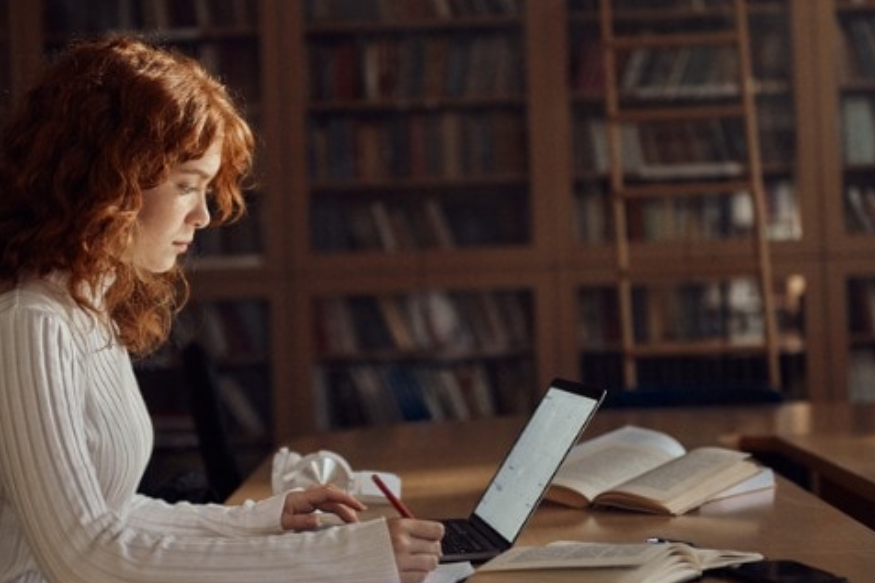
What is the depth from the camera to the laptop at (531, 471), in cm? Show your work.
Edges: (589, 386), (452, 562)
Actual size across the line of sight ≈ 25.8 cm
Size in the image = √((589 − 452)² + (562 − 386)²) = 223 px
Focal length ≈ 1650 px
Depth = focal length × actual size / size in the image = 1650 × 25.8 / 223 = 190.9 cm
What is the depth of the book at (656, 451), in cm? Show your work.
Edges: (562, 464), (774, 480)
Actual size across the line of sight ≈ 29.3 cm
Size in the image = √((774 − 562)² + (480 − 464)²) = 213 px
Depth = focal length × actual size / size in the image = 1650 × 29.3 / 213 = 227.0 cm
